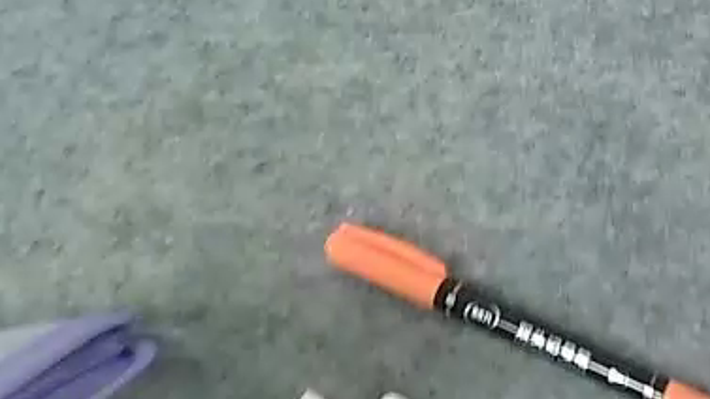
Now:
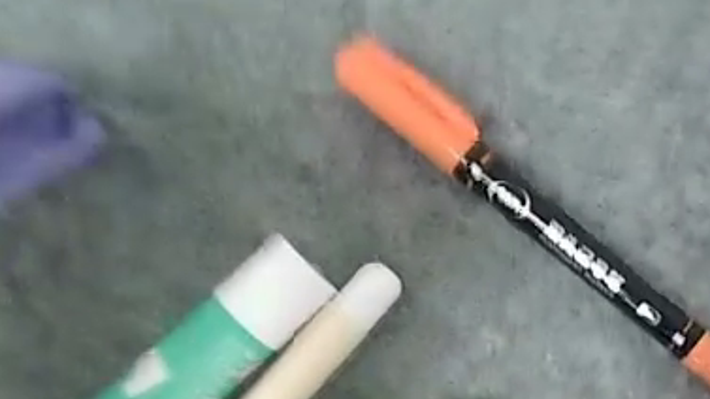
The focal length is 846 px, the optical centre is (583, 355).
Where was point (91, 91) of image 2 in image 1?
[148, 325]
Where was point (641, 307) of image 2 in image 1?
[611, 373]
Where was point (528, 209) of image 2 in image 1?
[499, 319]
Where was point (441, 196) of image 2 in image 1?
[429, 327]
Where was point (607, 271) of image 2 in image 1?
[575, 351]
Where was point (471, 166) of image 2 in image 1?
[446, 297]
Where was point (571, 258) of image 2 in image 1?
[542, 349]
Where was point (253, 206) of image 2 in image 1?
[288, 379]
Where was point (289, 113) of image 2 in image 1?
[300, 300]
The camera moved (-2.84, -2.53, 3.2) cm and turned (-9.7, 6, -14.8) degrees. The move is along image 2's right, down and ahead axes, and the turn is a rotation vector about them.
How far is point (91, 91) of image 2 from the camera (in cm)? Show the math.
Same point in image 1: (148, 325)
Lens distortion: small
Without the rotation = (148, 325) rotated by (9.7, -6, 14.8) degrees = (57, 40)
Parallax in y = 40 − 91 = -51 px
Pixels from centre = 40 − 355 = -315 px
Depth = (focal length × move down − pixels from centre × move ahead) / parallax = (846 × (-2.53) − (-315) × 3.2) / (-51) = (-2140.38 − (-1008)) / (-51) = -1132.38 / (-51) = 22.2 cm
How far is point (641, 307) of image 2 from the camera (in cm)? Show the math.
Same point in image 1: (611, 373)
Lens distortion: small
Without the rotation = (611, 373) rotated by (9.7, -6, 14.8) degrees = (536, 225)
Parallax in x = 536 − 641 = -105 px
Pixels from centre = 536 − 583 = -47 px
Depth = (focal length × move right − pixels from centre × move ahead) / parallax = (846 × (-2.84) − (-47) × 3.2) / (-105) = (-2402.64 − (-150.4)) / (-105) = -2252.24 / (-105) = 21.4 cm
